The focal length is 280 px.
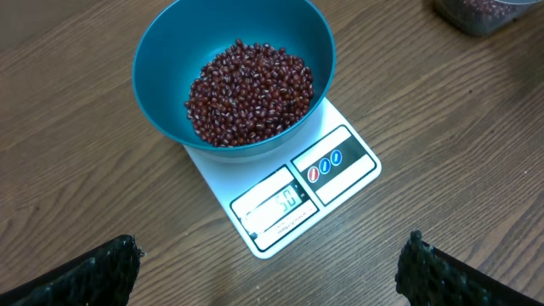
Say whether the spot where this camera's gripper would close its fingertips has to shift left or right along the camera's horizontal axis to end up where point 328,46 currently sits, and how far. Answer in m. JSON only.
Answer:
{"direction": "right", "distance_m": 0.047}

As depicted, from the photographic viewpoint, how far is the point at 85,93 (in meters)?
0.351

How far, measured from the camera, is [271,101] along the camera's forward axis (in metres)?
0.254

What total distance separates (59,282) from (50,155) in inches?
13.38

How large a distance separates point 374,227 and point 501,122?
0.181 m

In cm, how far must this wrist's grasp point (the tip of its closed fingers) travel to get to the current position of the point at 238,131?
17.3

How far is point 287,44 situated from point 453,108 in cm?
19.5

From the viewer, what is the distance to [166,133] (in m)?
0.202

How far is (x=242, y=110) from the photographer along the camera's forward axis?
259 mm

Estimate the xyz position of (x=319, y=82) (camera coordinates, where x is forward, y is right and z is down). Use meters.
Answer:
(0.246, 0.041, -0.063)

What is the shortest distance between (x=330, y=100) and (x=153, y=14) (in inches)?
11.10

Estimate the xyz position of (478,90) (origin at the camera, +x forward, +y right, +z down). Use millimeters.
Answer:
(306, 231, -71)

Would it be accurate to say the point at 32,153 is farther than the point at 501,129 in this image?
Yes

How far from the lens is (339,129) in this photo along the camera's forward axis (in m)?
0.281

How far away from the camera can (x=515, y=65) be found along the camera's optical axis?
1.030ft

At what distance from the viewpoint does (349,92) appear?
31.9 cm

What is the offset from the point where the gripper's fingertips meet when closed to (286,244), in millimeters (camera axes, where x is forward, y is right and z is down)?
(159, 13, 50)

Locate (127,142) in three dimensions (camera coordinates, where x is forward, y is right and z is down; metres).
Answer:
(0.321, -0.170, -0.013)

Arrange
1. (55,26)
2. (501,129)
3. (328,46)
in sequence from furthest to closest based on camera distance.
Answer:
(55,26)
(501,129)
(328,46)

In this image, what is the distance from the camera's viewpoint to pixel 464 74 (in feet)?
1.033

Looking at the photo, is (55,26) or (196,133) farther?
(55,26)

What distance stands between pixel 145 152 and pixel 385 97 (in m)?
0.280

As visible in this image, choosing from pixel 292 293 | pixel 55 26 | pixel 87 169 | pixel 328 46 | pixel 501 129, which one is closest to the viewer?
pixel 328 46

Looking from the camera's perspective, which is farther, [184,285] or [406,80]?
[406,80]

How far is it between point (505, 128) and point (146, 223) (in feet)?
1.278

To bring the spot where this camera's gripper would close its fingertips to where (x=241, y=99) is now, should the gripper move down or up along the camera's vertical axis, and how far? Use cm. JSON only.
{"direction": "up", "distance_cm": 8.5}

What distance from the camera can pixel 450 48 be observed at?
329mm
